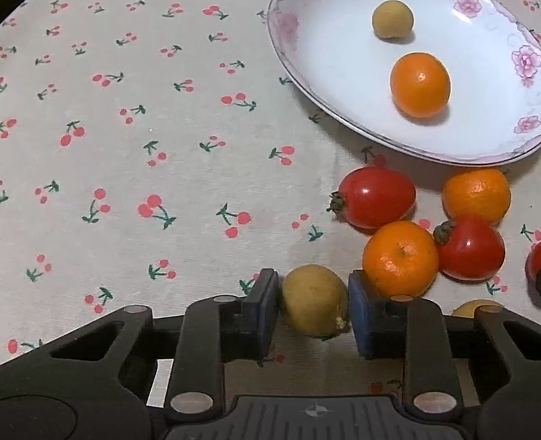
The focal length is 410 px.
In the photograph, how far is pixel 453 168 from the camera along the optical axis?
8.25 inches

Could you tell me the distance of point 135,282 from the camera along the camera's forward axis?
0.570ft

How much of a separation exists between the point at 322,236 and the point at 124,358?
0.126 m

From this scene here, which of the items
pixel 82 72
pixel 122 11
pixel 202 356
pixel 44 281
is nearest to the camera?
pixel 202 356

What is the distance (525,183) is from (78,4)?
329mm

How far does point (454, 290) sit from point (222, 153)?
0.433ft

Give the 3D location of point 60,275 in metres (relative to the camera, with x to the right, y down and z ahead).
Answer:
(-0.096, 0.026, 0.171)

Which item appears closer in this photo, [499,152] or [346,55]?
[499,152]

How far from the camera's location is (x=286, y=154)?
20.7 cm

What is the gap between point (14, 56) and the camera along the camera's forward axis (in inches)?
8.79

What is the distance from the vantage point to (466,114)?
0.727 feet

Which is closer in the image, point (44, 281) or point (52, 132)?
point (44, 281)

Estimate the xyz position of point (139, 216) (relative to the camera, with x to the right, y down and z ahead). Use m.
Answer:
(-0.061, -0.001, 0.187)

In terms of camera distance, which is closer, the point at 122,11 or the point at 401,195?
the point at 401,195

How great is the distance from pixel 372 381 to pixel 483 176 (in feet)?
0.349

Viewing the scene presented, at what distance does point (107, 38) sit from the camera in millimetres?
237

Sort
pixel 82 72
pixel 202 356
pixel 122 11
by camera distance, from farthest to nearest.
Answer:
pixel 122 11 → pixel 82 72 → pixel 202 356

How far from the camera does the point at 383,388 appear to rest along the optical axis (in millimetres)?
162

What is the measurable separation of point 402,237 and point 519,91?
0.147 meters

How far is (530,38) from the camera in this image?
222mm

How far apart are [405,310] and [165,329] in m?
0.063

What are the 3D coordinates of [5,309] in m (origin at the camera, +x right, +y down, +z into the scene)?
(-0.124, 0.044, 0.160)

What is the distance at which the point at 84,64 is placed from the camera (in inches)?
8.86
